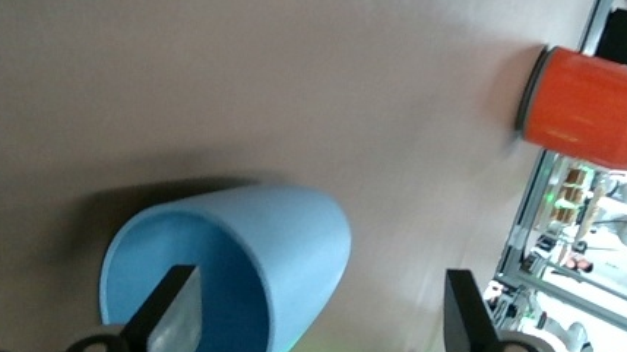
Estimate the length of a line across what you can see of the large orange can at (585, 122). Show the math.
Real size ≈ 17.5 cm
Edges: (574, 158), (605, 60)
Size in the image = √((605 - 574)² + (158 - 60)²) = 103 px
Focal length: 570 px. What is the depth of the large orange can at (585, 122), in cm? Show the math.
Distance from the camera = focal length · real size / size in the image = 570 · 17.5 / 103 = 96.8 cm
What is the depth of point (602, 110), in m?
0.908
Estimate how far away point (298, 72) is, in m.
0.302
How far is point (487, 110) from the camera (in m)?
0.744
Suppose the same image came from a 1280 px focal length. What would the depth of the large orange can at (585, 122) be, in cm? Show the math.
Distance from the camera = focal length · real size / size in the image = 1280 · 17.5 / 103 = 217.5 cm
